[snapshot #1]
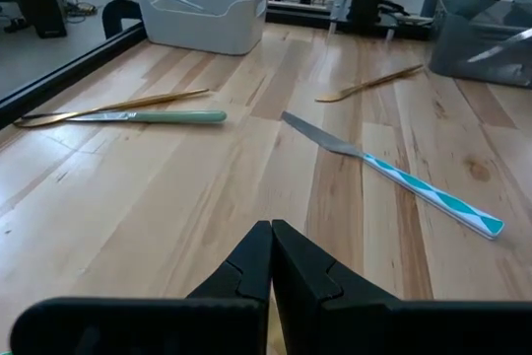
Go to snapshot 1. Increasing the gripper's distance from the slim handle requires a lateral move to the left.
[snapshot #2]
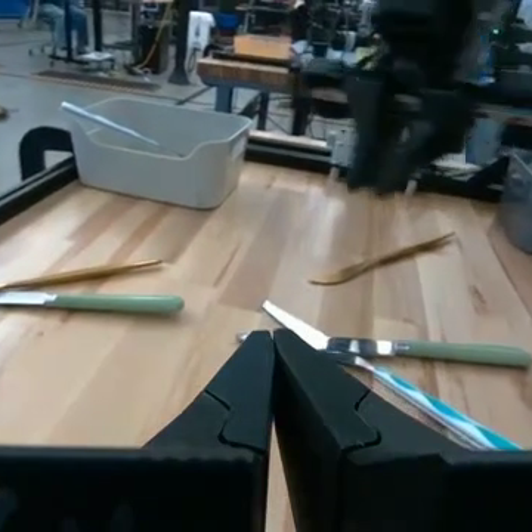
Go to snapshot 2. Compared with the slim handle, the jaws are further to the right in the image.
